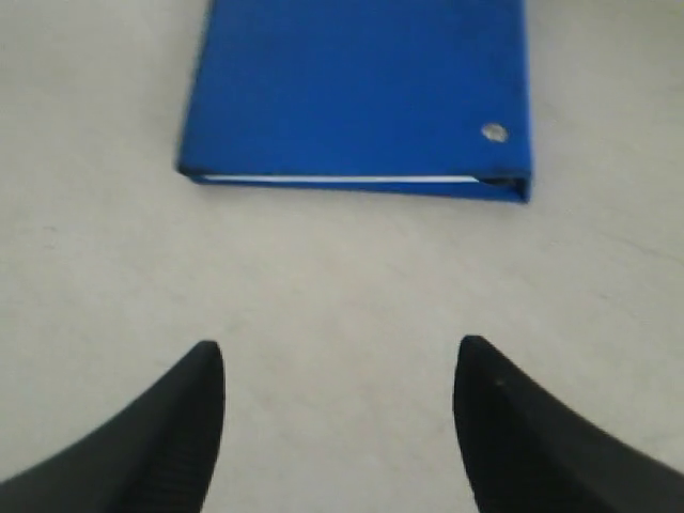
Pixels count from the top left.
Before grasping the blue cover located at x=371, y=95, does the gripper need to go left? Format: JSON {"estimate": false}
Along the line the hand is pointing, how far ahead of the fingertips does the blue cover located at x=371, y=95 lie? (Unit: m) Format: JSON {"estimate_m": 0.128}
